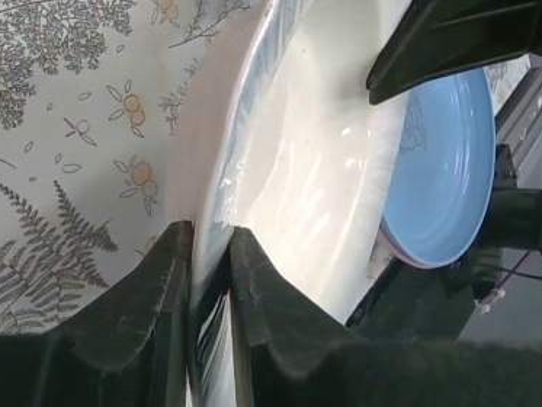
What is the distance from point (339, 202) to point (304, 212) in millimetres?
20

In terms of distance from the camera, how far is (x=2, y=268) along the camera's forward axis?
24.0cm

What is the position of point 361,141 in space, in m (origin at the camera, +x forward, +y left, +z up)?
(0.248, -0.038, 0.027)

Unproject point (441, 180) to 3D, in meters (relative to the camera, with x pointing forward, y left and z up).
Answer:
(0.473, -0.136, 0.019)

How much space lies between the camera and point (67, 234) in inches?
10.36

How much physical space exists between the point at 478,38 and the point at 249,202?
0.420 feet

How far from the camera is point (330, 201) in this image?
0.786 ft

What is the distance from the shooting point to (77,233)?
0.267 metres

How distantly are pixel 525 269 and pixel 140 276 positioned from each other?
0.712 metres

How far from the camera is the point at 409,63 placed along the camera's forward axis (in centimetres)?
23.2

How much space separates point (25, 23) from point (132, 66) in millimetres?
60

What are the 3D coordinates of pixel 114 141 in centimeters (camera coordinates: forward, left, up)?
(27.9, 7.9, 3.1)

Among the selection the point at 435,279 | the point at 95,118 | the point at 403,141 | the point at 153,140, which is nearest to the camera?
the point at 95,118

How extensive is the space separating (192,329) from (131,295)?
31 millimetres

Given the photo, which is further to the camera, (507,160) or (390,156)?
(507,160)

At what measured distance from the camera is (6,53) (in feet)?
0.770

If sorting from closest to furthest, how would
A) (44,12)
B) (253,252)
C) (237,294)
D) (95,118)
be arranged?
1. (237,294)
2. (253,252)
3. (44,12)
4. (95,118)

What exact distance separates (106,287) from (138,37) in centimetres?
12.9

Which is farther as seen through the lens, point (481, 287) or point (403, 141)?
point (481, 287)

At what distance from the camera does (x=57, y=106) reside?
255mm

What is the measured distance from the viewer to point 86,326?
80 mm

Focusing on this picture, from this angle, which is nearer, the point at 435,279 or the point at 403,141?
the point at 403,141

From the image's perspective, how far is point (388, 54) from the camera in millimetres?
225
